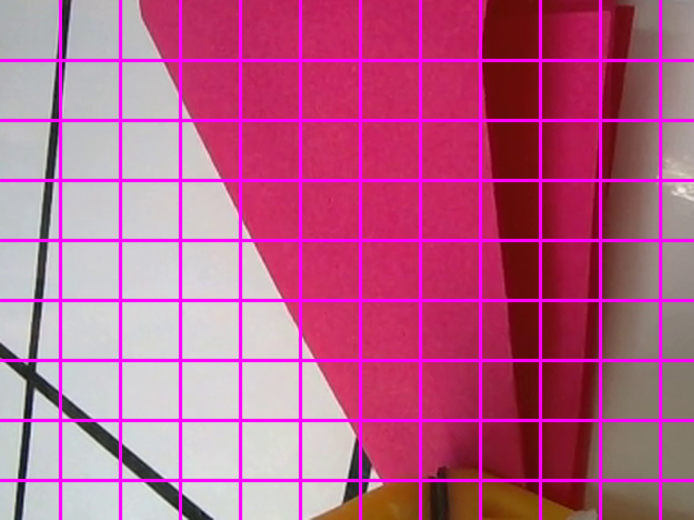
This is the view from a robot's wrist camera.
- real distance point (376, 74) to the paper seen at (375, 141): 0.9 cm
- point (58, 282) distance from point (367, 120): 9.9 cm
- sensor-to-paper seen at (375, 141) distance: 9.4 cm
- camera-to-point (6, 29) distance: 17.4 cm
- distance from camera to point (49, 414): 17.1 cm
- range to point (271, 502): 12.0 cm
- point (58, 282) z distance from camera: 16.4 cm
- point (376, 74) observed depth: 9.2 cm
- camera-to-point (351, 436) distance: 10.7 cm
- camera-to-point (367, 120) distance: 9.4 cm
